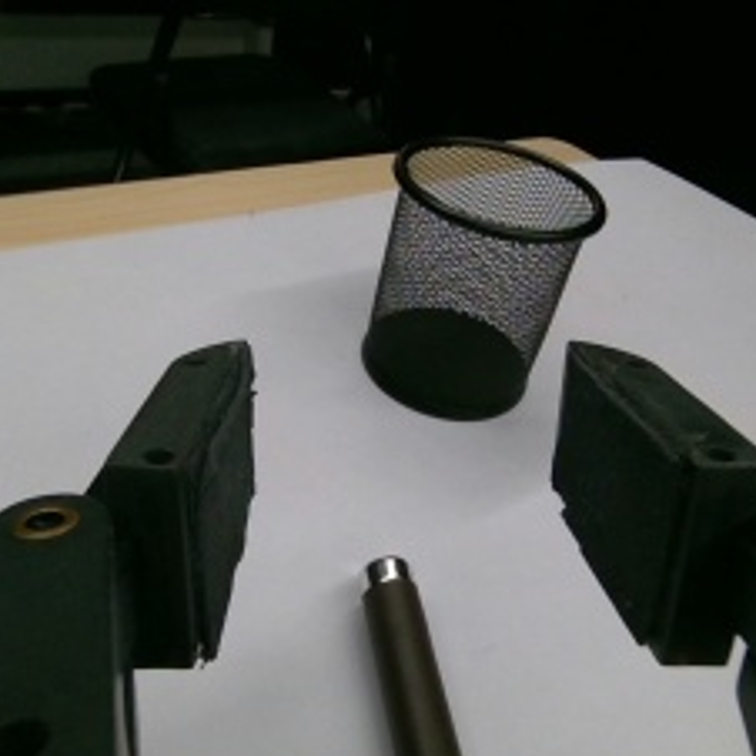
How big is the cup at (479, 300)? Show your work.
True size ≈ 13.0 cm
Opposite edges: (458, 420), (508, 144)
Size in pixels = sqrt((508 - 458)^2 + (420 - 144)^2) = 280 px
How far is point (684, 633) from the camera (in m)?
0.082
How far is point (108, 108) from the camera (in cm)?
114.5
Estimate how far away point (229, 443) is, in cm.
9.2
